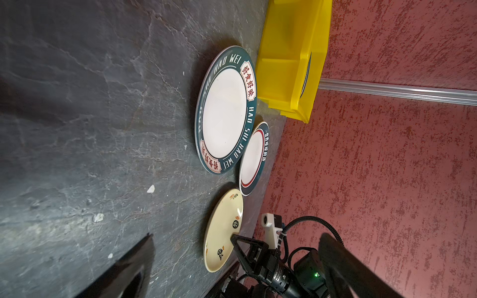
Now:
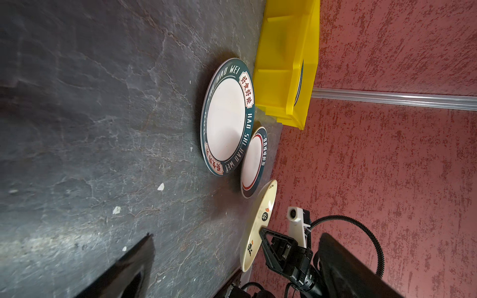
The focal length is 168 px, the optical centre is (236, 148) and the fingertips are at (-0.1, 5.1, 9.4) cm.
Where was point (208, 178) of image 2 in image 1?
[204, 176]
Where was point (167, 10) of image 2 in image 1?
out of view
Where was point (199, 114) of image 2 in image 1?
[193, 110]
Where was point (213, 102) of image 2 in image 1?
[211, 95]
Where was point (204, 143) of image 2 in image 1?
[199, 141]
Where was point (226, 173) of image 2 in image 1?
[224, 171]
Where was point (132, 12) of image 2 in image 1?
out of view
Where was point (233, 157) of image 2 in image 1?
[232, 153]
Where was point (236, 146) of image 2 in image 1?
[235, 141]
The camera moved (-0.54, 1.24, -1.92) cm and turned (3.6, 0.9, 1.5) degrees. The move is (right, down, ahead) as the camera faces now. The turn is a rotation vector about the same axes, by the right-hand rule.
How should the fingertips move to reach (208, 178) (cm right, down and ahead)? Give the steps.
Same point in image 1: (204, 176)
Lens distortion: small
Corrected for the turn = (204, 176) rotated by (-3.6, -0.9, -1.5) degrees = (202, 188)
Disparity in y = 188 - 178 = 10 px
Pixels from centre = 188 - 148 = 40 px
Depth = (focal length * move down - pixels from centre * move ahead) / disparity = (168 * 1.24 - 40 * (-1.92)) / 10 = (208.32 - (-76.8)) / 10 = 285.12 / 10 = 28.5 cm
Right of the camera: about -4.8 cm
Down from the camera: about 4.8 cm
From the fingertips = (right, down, depth) - fingertips = (-4.8, 4.8, 28.5) - (-0.1, 5.1, 9.4) = (-4.7, -0.3, 19.1) cm
Between the fingers? no
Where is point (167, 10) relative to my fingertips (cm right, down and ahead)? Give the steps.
Same point in image 1: out of view, so can't triangulate
Depth by eye: about 15.9 cm
Right of the camera: about -6.6 cm
Down from the camera: about -12.2 cm
From the fingertips = (right, down, depth) - fingertips = (-6.6, -12.2, 15.9) - (-0.1, 5.1, 9.4) = (-6.5, -17.3, 6.5) cm
Between the fingers? no
